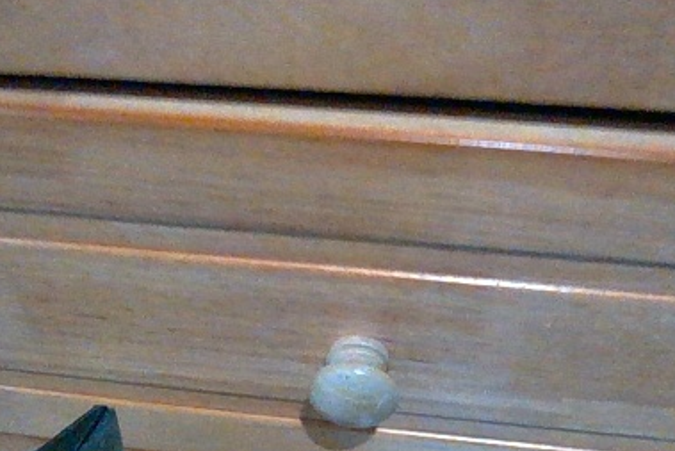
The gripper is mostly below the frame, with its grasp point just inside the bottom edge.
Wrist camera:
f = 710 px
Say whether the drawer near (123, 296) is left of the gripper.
yes
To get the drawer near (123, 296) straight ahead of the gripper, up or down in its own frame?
down
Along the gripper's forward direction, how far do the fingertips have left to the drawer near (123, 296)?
8.5 centimetres
